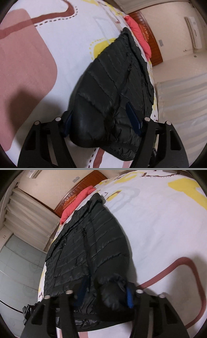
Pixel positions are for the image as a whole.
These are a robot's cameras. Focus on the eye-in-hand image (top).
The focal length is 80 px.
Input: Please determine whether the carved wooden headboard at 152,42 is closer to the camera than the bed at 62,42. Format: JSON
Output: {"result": false}
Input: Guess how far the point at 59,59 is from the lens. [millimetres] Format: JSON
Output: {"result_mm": 98}
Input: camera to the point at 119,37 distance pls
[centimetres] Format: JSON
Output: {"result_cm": 26.3}
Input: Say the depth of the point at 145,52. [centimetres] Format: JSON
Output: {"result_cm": 111.9}
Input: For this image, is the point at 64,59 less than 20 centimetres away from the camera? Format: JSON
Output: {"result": true}
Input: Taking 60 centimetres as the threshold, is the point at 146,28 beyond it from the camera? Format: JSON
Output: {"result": true}
